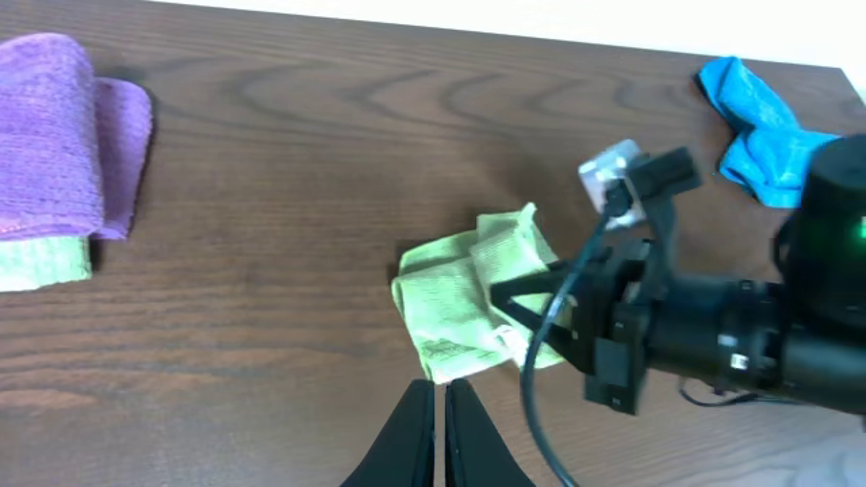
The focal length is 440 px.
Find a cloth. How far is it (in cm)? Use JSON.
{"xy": [466, 305], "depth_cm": 32.8}
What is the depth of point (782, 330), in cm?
20.3
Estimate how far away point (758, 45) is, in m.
0.691
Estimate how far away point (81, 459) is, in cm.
26.4
